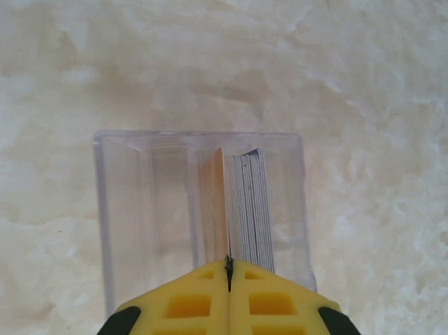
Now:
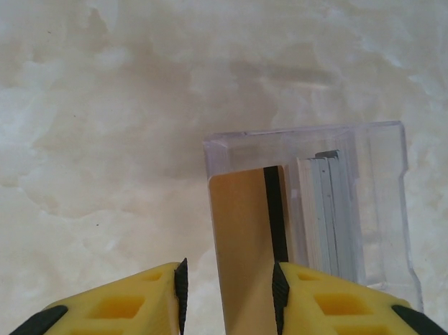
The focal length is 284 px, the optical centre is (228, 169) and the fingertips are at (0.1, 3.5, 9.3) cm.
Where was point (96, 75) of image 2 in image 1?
[63, 91]
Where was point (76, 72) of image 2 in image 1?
[45, 87]
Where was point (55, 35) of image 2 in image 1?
[26, 53]
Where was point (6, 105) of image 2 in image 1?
out of view
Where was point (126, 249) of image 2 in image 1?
[87, 255]
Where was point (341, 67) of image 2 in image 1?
[290, 91]
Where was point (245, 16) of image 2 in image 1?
[205, 45]
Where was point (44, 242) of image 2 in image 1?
[3, 250]
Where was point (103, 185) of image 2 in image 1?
[66, 193]
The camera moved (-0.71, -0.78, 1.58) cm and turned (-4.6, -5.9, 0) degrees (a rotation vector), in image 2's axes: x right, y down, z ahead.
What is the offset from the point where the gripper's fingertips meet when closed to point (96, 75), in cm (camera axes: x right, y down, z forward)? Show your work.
Same point in image 1: (63, 91)
Lens distortion: small
With the camera's turn undone = (63, 91) rotated by (4.6, 5.9, 0) degrees = (97, 71)
Shift in y = 71 - 75 = -4 px, too small to triangulate
Depth ≈ 14.7 cm
Right of the camera ≈ -7.0 cm
Down from the camera ≈ -4.9 cm
From the fingertips = (right, down, depth) - fingertips = (-7.0, -4.9, 14.7) - (0.1, 3.5, 9.3) = (-7.1, -8.4, 5.4) cm
Between the fingers? no
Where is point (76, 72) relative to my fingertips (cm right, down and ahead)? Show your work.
Same point in image 1: (45, 87)
Lens distortion: small
With the camera's turn undone = (45, 87) rotated by (4.6, 5.9, 0) degrees = (80, 67)
Shift in y = 67 - 72 = -5 px, too small to triangulate
Depth ≈ 14.5 cm
Right of the camera ≈ -7.9 cm
Down from the camera ≈ -5.1 cm
From the fingertips = (right, down, depth) - fingertips = (-7.9, -5.1, 14.5) - (0.1, 3.5, 9.3) = (-8.0, -8.6, 5.2) cm
Between the fingers? no
